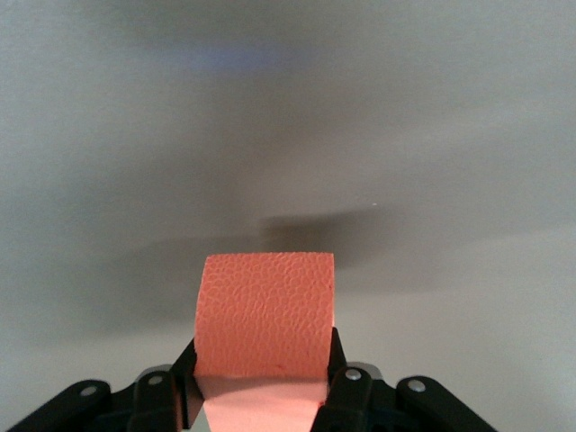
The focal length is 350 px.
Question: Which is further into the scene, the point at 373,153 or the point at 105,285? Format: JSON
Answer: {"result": "point at 105,285"}

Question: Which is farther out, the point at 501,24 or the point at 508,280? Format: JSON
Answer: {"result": "point at 508,280"}

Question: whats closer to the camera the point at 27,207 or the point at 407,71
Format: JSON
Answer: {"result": "point at 407,71"}

